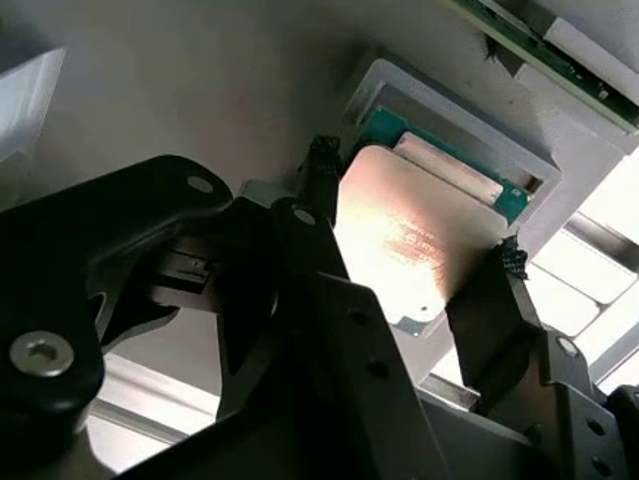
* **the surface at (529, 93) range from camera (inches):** 6
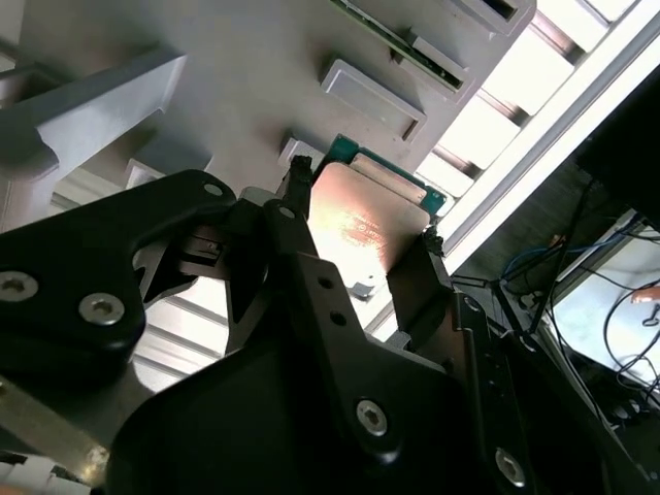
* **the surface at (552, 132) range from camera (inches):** 9
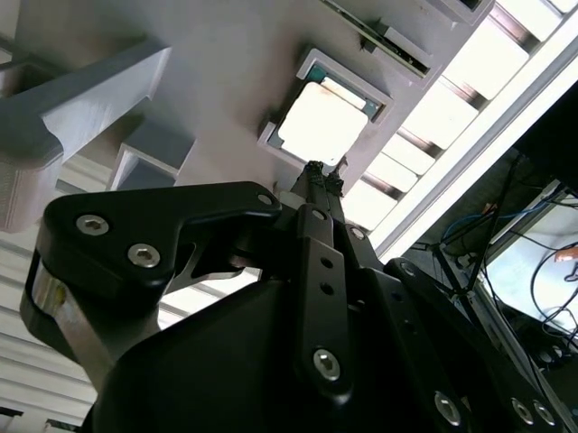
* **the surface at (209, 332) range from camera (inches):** 3
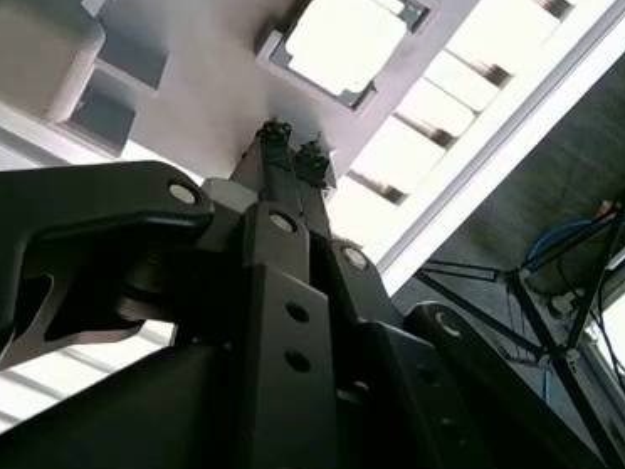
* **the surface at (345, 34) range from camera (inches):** 12
